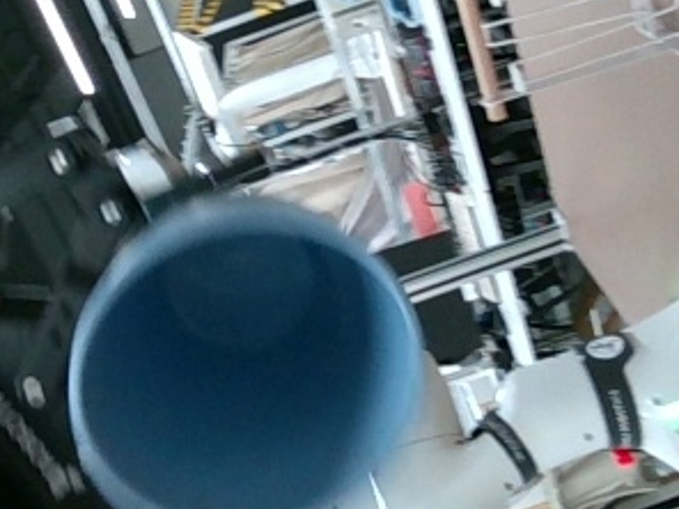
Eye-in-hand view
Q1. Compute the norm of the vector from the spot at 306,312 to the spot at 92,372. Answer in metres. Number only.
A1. 0.058

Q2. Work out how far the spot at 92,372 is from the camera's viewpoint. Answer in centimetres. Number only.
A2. 19.5

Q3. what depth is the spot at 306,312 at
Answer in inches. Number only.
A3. 9.1

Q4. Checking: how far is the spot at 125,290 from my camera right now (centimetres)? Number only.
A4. 20.8

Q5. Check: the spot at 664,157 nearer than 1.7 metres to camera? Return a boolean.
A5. true

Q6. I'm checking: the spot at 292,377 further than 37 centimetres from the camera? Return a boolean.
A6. false

